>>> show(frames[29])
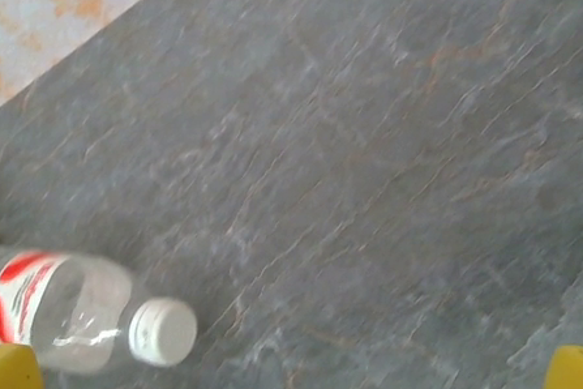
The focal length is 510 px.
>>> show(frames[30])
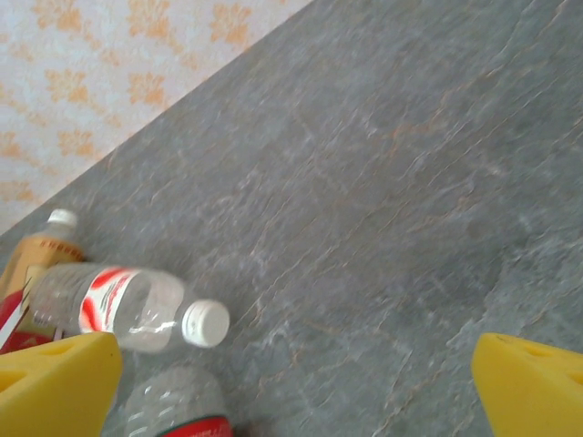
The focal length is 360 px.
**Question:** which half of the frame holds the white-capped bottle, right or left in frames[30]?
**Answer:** left

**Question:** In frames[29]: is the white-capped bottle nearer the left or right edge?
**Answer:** left

